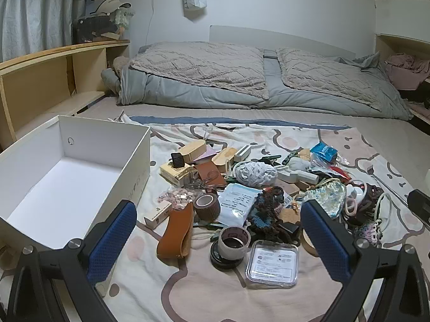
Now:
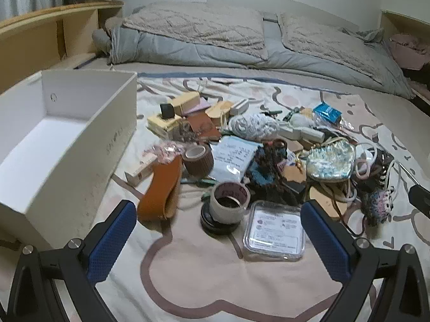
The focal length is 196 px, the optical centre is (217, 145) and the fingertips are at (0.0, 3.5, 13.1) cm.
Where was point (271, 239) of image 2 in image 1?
[269, 271]
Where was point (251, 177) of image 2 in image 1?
[252, 221]
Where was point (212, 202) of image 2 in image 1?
[220, 243]
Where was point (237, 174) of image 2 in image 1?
[241, 218]
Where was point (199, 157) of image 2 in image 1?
[208, 206]
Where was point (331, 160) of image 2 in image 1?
[324, 200]
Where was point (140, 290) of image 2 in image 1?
[162, 312]
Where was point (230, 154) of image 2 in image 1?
[235, 201]
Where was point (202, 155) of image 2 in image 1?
[210, 204]
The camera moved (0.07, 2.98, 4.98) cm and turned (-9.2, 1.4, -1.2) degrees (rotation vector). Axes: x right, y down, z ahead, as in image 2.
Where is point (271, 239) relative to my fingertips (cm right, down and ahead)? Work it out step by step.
Match in image 1: (269, 271)
Lens distortion: too large to triangulate
Depth ≈ 20.1 cm
Right of the camera ≈ 6.2 cm
Down from the camera ≈ 10.9 cm
Offset = (right, down, depth) − fingertips = (6.2, 10.9, 20.1) − (0.0, 3.5, 13.1) = (6.2, 7.4, 7.0) cm
Between the fingers? no
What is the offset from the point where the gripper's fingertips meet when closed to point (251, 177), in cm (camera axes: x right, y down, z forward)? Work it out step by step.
Match in image 1: (252, 221)
Lens distortion: too large to triangulate
Depth ≈ 24.4 cm
Right of the camera = (x − centre x) × depth / focal length = (251 − 217) × 24.4 / 196 = 4.2 cm
Down from the camera = (y − centre y) × depth / focal length = (177 − 145) × 24.4 / 196 = 4.0 cm
Offset = (right, down, depth) − fingertips = (4.2, 4.0, 24.4) − (0.0, 3.5, 13.1) = (4.2, 0.5, 11.3) cm
Between the fingers? no
